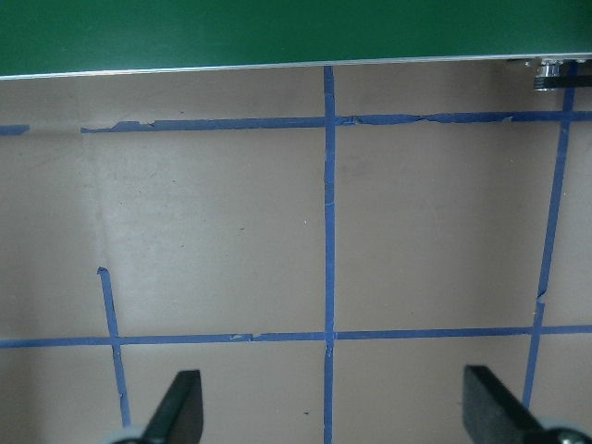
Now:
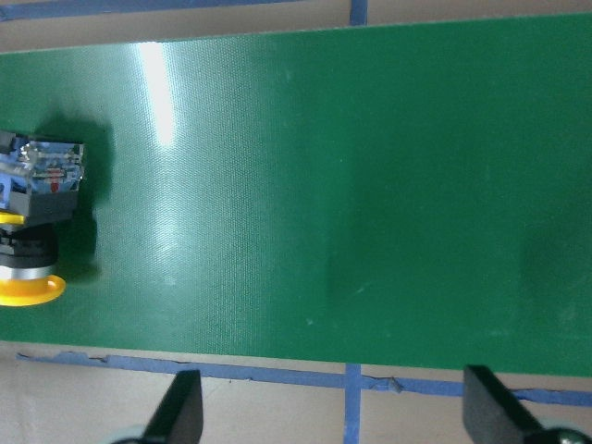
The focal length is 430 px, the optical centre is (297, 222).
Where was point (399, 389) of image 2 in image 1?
[360, 122]
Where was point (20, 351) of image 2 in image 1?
[83, 127]
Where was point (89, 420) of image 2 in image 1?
[141, 176]
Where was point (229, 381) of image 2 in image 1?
[246, 133]
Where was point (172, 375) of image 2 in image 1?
[204, 133]
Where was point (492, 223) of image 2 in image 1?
out of view
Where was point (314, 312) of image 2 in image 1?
[316, 32]
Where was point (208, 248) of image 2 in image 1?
out of view
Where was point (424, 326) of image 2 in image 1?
[378, 35]
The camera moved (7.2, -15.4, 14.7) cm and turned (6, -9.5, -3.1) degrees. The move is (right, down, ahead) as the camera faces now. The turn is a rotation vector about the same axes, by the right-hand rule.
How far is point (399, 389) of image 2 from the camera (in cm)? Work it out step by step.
Same point in image 1: (360, 122)
Lens distortion: small
Without the rotation = (360, 122) rotated by (-6, 9.5, 3.1) degrees = (438, 171)
Disparity in y = 171 - 389 = -218 px
Pixels from centre = 171 - 222 = -51 px
Depth = (focal length * move down - pixels from centre * move ahead) / disparity = (430 * (-15.4) - (-51) * 14.7) / (-218) = (-6622 - (-749.7)) / (-218) = -5872.3 / (-218) = 26.9 cm
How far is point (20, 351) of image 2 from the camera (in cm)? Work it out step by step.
Same point in image 1: (83, 127)
Lens distortion: small
Without the rotation = (83, 127) rotated by (-6, 9.5, 3.1) degrees = (172, 169)
Disparity in y = 169 - 351 = -182 px
Pixels from centre = 169 - 222 = -53 px
Depth = (focal length * move down - pixels from centre * move ahead) / disparity = (430 * (-15.4) - (-53) * 14.7) / (-182) = (-6622 - (-779.1)) / (-182) = -5842.9 / (-182) = 32.1 cm
